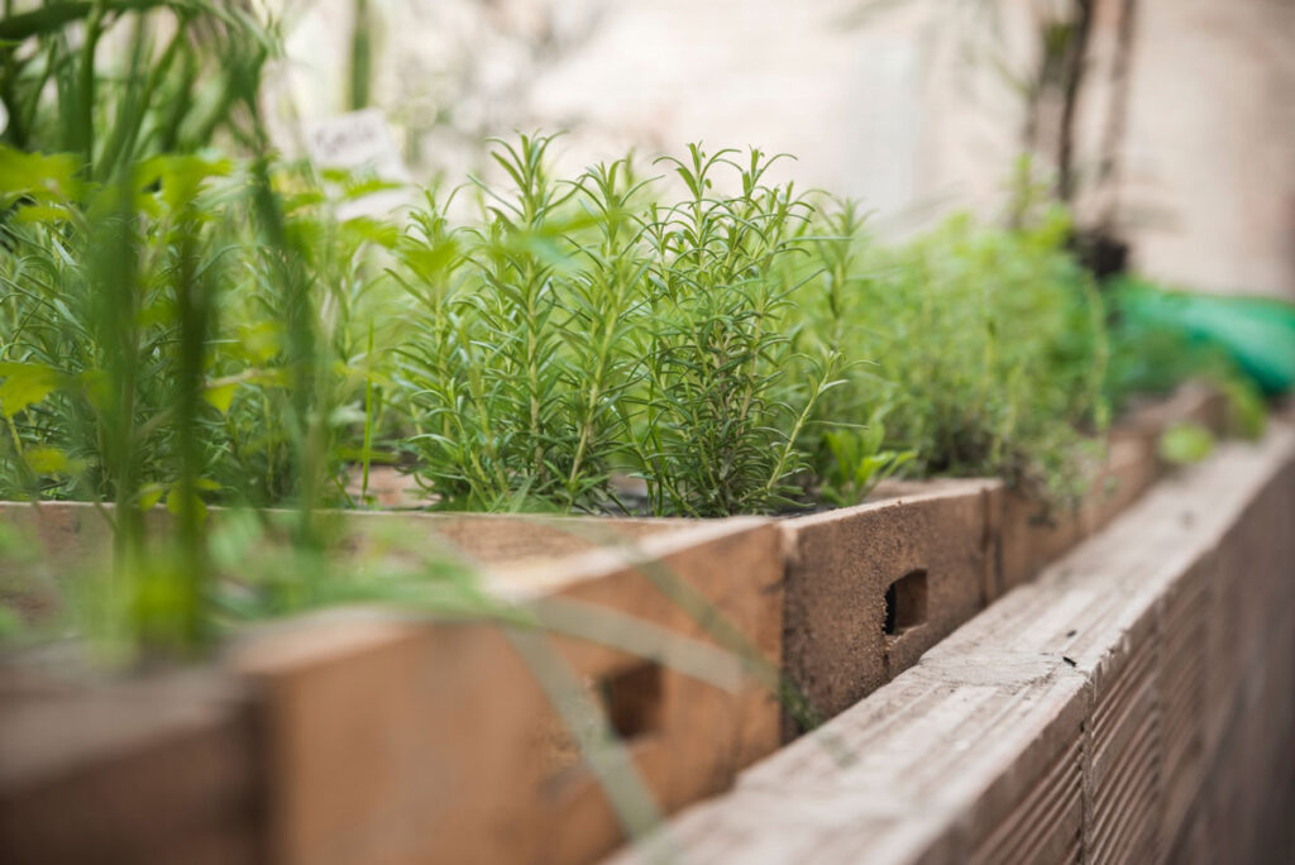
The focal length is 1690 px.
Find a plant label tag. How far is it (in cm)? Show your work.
Position in the image: (361, 161)
Opposite edges: (330, 116), (395, 209)
Span in the image = sqrt((395 - 330)^2 + (209 - 116)^2) = 113 px
True span ≈ 8.0 cm
Distance = focal length * true span / span in the image = 1690 * 8.0 / 113 = 119.6 cm
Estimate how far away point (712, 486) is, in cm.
91.1
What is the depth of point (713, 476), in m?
0.906
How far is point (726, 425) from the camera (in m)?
0.897
